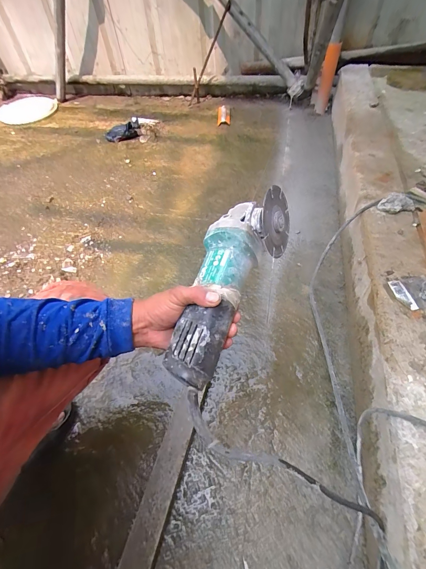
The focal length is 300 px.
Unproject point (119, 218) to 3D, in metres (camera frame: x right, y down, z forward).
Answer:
(-0.322, -0.230, 1.038)

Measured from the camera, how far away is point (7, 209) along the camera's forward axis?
109.6 cm

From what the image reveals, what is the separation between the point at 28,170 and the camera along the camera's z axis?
48.36 inches

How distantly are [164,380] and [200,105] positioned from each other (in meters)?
1.38

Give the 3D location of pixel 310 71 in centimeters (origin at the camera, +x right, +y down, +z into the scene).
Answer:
(39.3, -85.7, 115.9)

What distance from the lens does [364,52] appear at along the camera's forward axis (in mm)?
1164

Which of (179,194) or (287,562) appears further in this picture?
(179,194)

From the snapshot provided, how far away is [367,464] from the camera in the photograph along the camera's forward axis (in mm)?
528

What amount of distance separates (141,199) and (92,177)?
0.888 feet

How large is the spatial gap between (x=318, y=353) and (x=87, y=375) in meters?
0.51

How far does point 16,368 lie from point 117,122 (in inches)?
56.11

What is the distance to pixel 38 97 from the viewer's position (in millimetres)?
1558

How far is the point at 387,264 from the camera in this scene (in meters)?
0.62

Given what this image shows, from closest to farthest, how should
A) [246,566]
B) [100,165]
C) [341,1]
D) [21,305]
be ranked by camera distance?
1. [21,305]
2. [246,566]
3. [341,1]
4. [100,165]

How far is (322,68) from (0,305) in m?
1.39

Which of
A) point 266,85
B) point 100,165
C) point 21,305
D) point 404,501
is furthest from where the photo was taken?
point 266,85

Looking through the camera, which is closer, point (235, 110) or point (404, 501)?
point (404, 501)

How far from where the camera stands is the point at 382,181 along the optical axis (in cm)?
77.3

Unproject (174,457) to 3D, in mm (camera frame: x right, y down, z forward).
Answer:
(-71, 326, 581)

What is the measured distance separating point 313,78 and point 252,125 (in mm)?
308

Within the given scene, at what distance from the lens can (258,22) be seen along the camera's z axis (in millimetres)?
1278

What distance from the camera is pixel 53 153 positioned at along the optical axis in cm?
130.0

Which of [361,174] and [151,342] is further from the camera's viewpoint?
[361,174]
